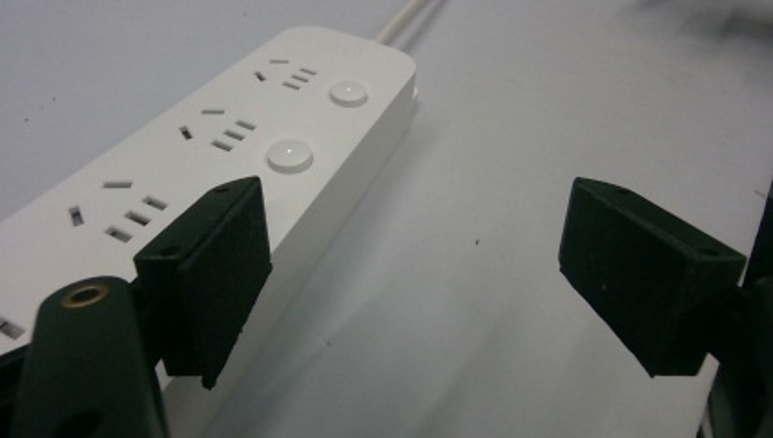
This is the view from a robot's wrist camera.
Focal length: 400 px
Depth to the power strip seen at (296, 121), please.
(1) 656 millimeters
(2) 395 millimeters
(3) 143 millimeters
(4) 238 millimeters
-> (3)
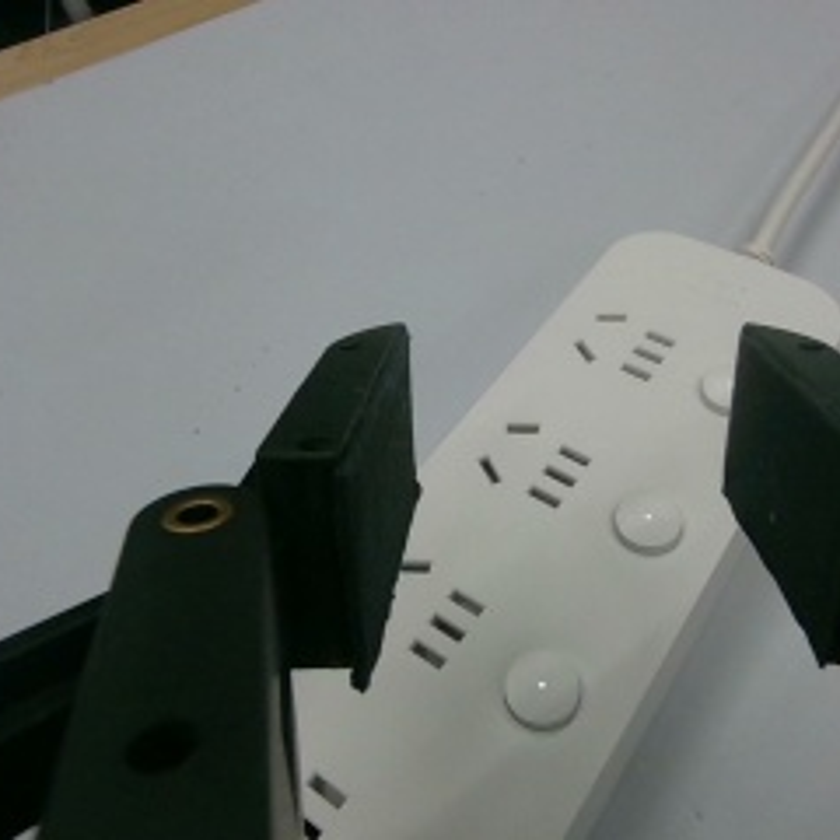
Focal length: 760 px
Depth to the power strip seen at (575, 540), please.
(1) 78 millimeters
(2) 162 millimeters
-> (2)
